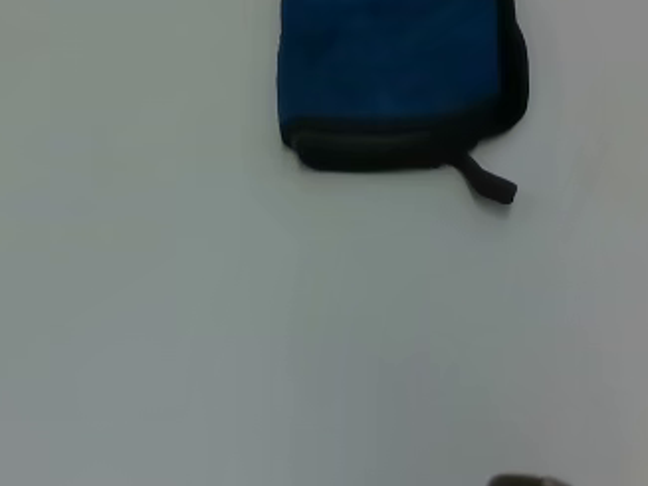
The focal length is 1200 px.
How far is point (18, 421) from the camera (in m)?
0.506
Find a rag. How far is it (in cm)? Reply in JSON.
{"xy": [401, 60], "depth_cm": 57.7}
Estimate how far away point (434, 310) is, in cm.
52.1
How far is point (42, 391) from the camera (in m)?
0.512
